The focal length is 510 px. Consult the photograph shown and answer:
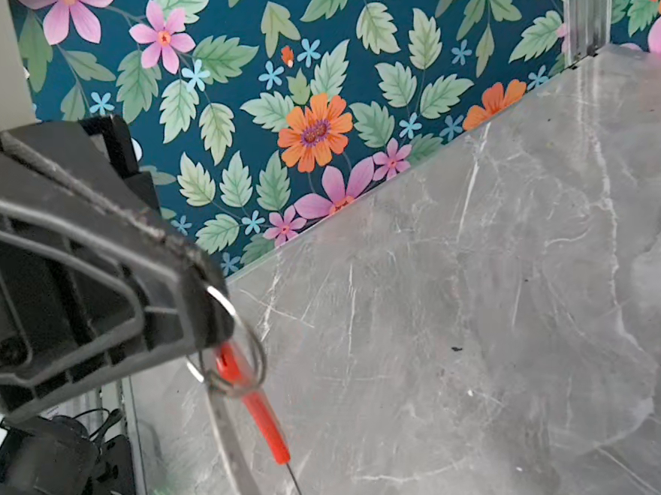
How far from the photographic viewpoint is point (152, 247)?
0.087 m

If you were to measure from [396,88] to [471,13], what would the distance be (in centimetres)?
12.0

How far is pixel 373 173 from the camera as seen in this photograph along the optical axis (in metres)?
0.766

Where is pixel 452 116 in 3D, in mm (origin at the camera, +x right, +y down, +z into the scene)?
(163, -167, 778)

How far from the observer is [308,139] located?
701 mm

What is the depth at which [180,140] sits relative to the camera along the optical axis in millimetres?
629

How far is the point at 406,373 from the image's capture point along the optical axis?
1.538ft

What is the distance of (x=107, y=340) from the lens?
0.317 feet

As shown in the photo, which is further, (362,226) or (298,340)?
(362,226)

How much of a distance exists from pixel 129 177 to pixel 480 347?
374 millimetres

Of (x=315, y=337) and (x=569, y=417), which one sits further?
(x=315, y=337)

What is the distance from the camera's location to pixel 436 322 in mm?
501

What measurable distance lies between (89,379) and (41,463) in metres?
0.311

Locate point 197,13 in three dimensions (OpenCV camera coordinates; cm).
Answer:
(-15.1, -24.1, 57.5)

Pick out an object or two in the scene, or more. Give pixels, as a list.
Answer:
- red sleeve (257, 403)

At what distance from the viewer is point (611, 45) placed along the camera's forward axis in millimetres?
769

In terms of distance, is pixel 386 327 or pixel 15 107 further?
pixel 386 327

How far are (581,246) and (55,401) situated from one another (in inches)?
19.66
